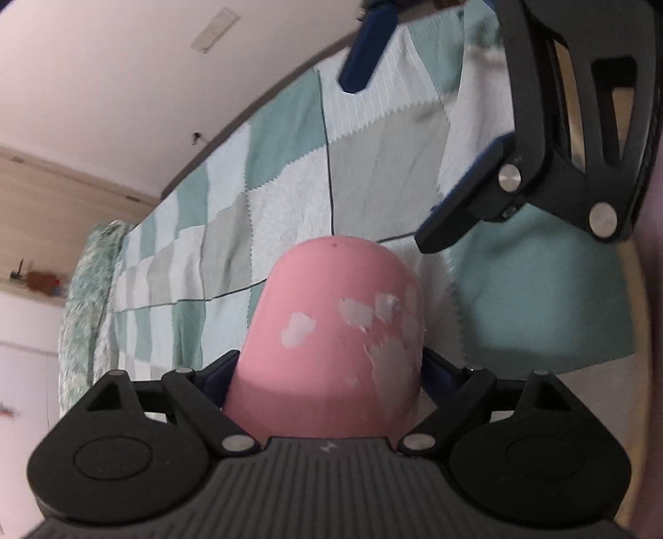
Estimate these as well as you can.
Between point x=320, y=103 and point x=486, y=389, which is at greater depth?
point x=320, y=103
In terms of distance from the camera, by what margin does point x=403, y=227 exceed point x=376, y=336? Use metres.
approx. 0.080 m
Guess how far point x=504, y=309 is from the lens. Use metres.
approx. 0.129 m
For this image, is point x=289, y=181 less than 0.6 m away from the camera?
yes
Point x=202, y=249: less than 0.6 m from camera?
yes
